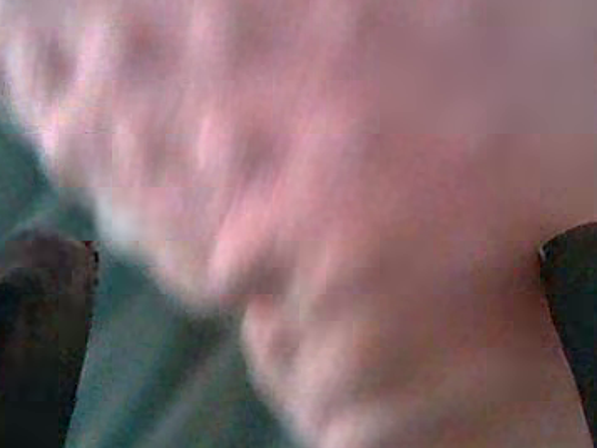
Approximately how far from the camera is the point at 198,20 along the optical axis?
0.099m

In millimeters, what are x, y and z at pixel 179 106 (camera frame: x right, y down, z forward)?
(-18, -18, 99)

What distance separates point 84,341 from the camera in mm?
93

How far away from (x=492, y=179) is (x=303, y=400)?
0.044 meters

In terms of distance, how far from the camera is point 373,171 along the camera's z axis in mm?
94

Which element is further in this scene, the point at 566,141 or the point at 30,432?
the point at 566,141

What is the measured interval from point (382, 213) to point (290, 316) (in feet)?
0.068

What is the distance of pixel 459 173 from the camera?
97 mm

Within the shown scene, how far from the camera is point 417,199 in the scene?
9.5 centimetres

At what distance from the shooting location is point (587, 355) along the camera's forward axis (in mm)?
89

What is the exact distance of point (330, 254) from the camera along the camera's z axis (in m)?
0.094

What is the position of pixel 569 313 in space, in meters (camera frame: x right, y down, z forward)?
(0.036, 0.012, 0.092)

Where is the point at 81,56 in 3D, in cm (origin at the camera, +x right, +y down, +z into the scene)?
(-3.4, -2.7, 10.4)

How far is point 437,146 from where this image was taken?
0.096 metres

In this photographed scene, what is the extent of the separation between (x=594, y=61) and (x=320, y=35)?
4.5cm

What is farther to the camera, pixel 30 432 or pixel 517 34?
pixel 517 34

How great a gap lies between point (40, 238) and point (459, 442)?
0.067 metres

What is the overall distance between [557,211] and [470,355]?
26 millimetres

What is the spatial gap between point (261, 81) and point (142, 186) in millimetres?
25

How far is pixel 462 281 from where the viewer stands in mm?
98

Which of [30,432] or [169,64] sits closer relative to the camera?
[30,432]
